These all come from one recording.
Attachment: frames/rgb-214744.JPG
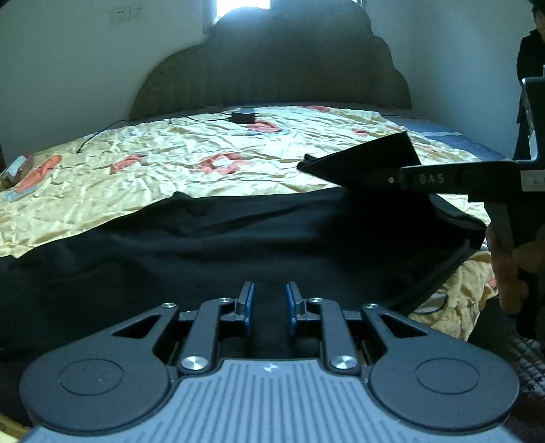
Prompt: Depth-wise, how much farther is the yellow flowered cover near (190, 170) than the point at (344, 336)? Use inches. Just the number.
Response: 12.3

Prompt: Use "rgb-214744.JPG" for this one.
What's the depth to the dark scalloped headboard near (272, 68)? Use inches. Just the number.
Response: 45.5

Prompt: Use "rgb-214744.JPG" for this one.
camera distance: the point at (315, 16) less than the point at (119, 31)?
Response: No

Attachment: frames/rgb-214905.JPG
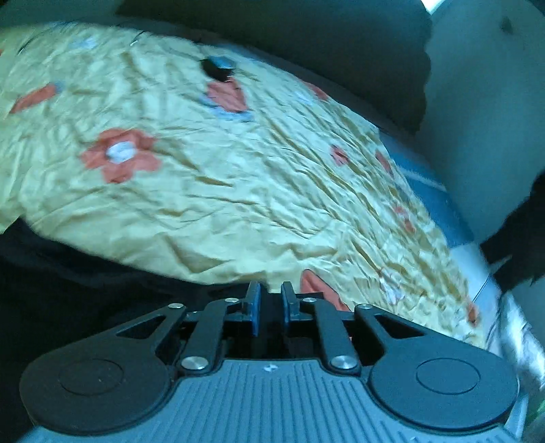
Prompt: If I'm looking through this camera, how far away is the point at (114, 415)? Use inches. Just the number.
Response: 1.4

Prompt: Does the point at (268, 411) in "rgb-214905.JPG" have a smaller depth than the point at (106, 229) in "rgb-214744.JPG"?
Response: Yes

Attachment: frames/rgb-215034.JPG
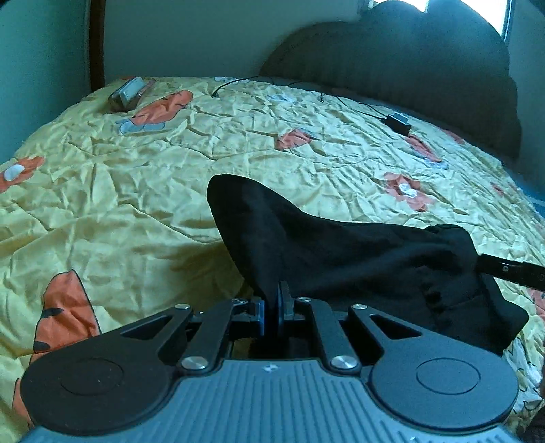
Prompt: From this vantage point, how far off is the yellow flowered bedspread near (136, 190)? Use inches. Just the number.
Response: 9.5

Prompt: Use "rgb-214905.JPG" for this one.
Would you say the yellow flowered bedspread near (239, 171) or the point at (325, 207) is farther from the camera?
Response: point at (325, 207)

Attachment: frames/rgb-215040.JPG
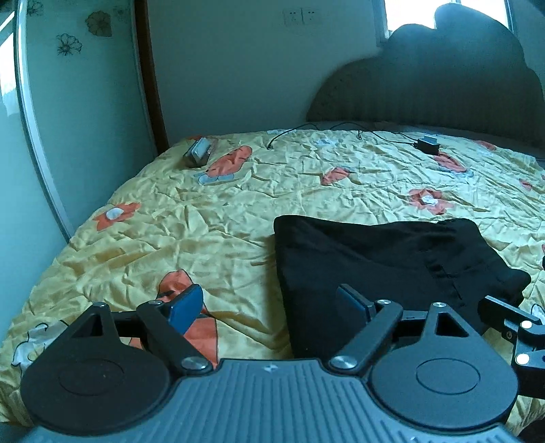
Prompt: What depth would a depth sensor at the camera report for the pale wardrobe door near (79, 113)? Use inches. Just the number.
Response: 24.4

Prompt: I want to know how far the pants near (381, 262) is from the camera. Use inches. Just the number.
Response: 10.5

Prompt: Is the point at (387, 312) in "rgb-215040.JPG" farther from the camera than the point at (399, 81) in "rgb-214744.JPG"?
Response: No

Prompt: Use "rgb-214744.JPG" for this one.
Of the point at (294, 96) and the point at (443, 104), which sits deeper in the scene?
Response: point at (443, 104)

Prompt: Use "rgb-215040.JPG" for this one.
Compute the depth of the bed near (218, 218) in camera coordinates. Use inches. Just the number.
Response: 15.5

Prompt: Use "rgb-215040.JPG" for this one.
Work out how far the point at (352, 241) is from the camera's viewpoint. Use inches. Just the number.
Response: 11.4

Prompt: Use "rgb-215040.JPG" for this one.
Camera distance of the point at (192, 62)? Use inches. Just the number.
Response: 40.0

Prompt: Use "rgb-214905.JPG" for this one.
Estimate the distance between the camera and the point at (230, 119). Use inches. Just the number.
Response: 15.4

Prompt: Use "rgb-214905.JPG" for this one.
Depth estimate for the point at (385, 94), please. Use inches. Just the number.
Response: 53.0

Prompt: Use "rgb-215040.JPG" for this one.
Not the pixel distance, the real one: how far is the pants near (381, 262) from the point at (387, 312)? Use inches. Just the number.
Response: 7.7

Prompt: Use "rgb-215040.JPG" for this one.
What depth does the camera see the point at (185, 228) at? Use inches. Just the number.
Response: 14.7

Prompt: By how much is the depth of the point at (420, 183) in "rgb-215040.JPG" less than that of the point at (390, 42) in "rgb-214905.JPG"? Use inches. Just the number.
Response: 22.4

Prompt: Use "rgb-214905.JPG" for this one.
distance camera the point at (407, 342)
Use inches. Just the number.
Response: 2.4

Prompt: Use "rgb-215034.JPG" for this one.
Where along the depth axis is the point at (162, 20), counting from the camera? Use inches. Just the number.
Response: 28.7

